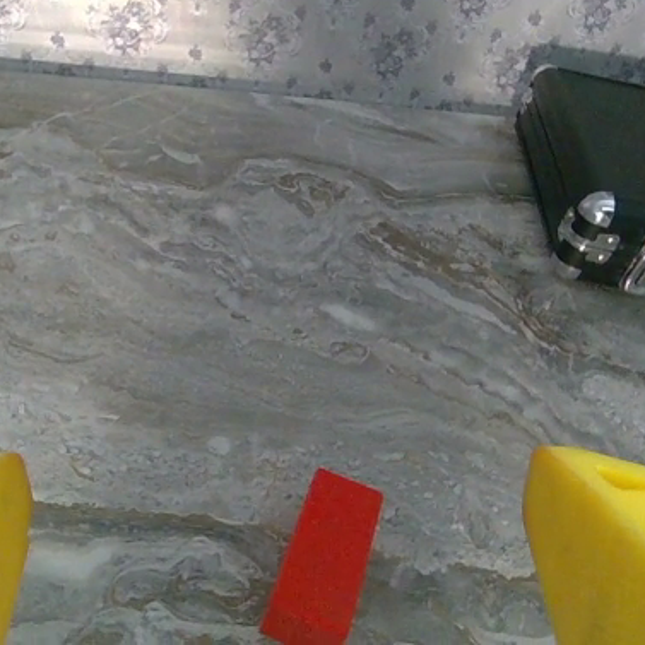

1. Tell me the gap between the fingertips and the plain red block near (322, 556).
18.3 cm
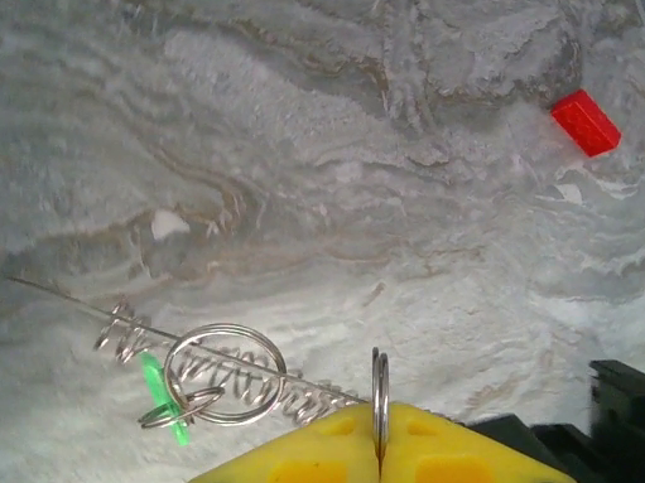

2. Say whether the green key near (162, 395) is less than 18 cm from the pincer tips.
No
